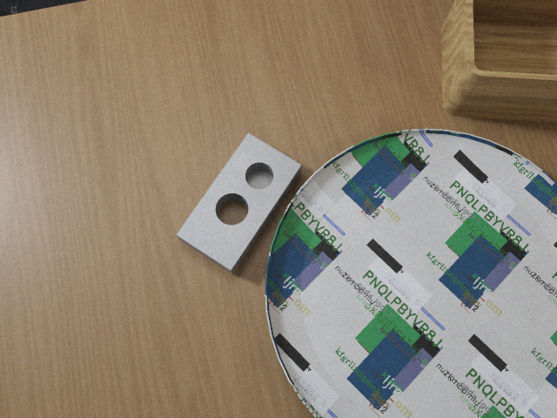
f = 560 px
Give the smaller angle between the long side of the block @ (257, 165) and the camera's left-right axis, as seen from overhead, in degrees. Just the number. 57
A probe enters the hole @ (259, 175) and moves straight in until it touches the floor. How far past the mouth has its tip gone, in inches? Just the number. 0.8
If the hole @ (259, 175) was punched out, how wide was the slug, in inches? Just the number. 0.9
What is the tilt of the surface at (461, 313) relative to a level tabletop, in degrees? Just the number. 0
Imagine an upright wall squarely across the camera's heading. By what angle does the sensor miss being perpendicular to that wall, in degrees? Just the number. 15
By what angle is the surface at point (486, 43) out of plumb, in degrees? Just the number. 90
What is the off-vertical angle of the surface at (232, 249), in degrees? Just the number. 90
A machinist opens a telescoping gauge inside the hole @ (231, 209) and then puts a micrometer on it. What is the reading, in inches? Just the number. 1.0
